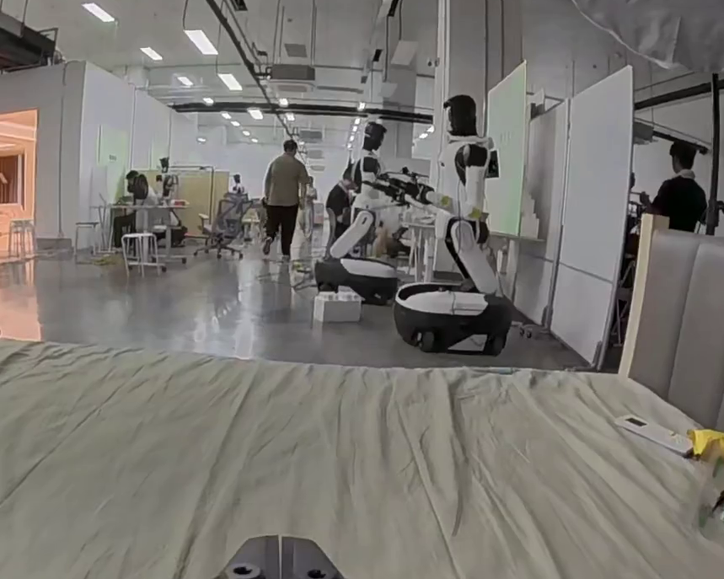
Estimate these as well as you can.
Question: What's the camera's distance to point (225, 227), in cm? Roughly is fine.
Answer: 646 cm.

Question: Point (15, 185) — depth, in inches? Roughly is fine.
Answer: 230 in.

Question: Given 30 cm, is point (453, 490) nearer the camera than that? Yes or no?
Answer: No.

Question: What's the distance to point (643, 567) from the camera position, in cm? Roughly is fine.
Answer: 39 cm.

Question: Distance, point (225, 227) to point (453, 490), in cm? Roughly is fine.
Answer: 635 cm.

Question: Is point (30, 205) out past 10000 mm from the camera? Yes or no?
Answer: No.

